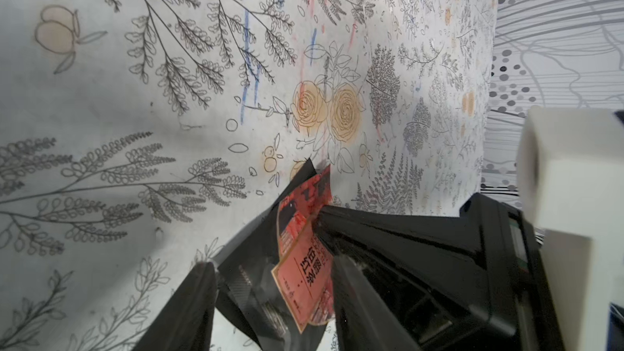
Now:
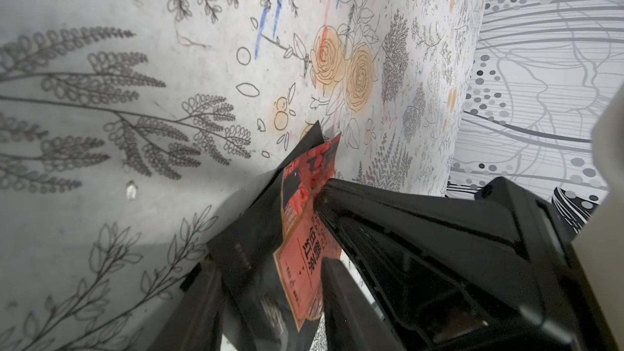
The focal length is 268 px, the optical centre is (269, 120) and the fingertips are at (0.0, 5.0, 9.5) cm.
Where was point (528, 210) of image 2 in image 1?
[497, 223]
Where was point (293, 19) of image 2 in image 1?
[271, 86]
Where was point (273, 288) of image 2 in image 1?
[273, 297]
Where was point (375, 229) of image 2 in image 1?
[360, 247]
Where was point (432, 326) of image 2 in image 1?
[417, 328]
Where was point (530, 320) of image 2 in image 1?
[479, 317]
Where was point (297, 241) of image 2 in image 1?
[294, 260]
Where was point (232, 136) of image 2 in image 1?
[229, 184]
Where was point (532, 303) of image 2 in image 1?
[480, 303]
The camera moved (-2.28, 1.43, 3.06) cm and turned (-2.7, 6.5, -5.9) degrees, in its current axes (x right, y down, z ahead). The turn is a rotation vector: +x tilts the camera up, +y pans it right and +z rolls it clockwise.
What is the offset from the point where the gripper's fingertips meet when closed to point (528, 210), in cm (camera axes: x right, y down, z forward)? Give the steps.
In image 1: (497, 223)
Lens distortion: small
Corrected for the turn = (497, 223) rotated by (2.7, -6.5, 5.9) degrees = (436, 220)
Disparity in x = 436 - 528 = -92 px
Pixels from centre = 436 - 269 = 167 px
Depth = (focal length * move right - pixels from centre * move ahead) / disparity = (268 * (-2.28) - 167 * 3.06) / (-92) = (-611.04 - 511.02) / (-92) = -1122.06 / (-92) = 12.2 cm
Right of the camera: about 11.8 cm
Down from the camera: about 3.9 cm
From the fingertips = (right, down, depth) - fingertips = (11.8, 3.9, 12.2) - (0.0, 5.0, 9.5) = (11.8, -1.1, 2.7) cm
Between the fingers? no
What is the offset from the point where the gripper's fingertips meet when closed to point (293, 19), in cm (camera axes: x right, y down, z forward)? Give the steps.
In image 1: (271, 86)
Lens distortion: small, but non-square pixels can throw off triangulation
Depth: about 10.9 cm
Right of the camera: about 1.0 cm
Down from the camera: about -3.9 cm
From the fingertips = (right, down, depth) - fingertips = (1.0, -3.9, 10.9) - (0.0, 5.0, 9.5) = (1.0, -8.9, 1.4) cm
Between the fingers? no
